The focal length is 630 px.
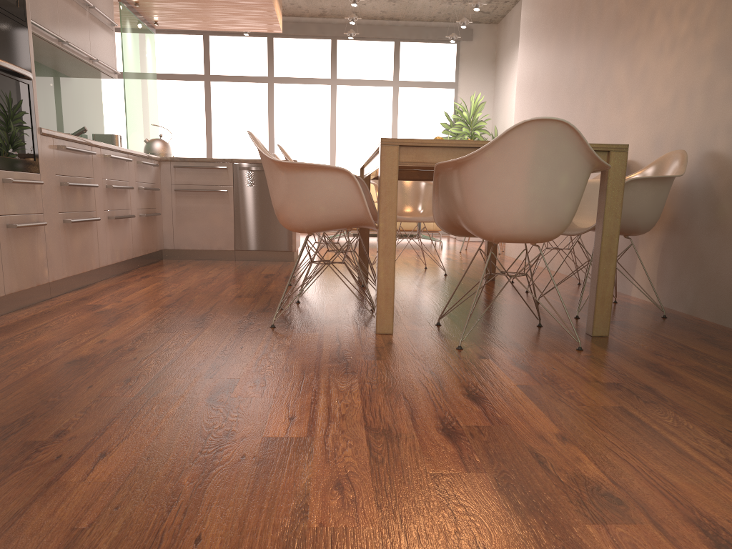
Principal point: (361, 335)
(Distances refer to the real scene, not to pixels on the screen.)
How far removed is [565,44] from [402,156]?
11.5ft

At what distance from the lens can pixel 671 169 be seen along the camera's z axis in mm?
3301

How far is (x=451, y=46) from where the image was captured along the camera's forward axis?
10251 mm

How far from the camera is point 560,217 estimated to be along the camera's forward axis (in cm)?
241

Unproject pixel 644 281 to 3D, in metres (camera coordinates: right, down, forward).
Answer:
(1.74, -0.33, 3.87)

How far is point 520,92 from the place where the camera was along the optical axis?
6518mm

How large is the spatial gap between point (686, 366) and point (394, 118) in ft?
29.5

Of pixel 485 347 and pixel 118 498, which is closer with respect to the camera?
pixel 118 498

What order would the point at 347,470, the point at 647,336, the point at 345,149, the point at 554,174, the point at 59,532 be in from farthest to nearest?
the point at 345,149 → the point at 647,336 → the point at 554,174 → the point at 347,470 → the point at 59,532

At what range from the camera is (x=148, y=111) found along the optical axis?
7.70 m

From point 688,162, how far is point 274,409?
286 cm

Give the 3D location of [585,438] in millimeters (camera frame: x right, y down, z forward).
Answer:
(551, 253, 1556)

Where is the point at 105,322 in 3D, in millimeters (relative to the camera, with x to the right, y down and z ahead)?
(-1151, -59, 2837)

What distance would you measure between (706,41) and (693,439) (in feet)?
8.63

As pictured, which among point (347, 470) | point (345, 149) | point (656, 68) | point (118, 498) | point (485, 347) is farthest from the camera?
point (345, 149)

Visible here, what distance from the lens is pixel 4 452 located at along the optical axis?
4.58 ft

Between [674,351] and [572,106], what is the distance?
3.23 m

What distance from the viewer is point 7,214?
117 inches

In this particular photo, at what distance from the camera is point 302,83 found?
10266mm

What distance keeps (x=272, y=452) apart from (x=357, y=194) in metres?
1.53

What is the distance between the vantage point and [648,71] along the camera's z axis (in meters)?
3.85

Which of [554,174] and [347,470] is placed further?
[554,174]

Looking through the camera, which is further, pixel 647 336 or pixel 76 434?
pixel 647 336
